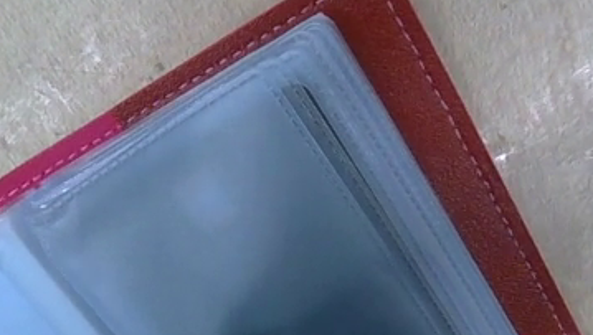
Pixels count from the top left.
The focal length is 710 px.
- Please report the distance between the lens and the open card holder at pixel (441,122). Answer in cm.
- 13.8 cm.
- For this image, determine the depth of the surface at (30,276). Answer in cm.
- 14.6 cm.
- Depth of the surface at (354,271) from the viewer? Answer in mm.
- 140 mm.
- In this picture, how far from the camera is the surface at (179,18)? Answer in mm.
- 138 mm.
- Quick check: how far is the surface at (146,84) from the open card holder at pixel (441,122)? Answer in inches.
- 2.3 in.
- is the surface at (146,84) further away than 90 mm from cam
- Yes.
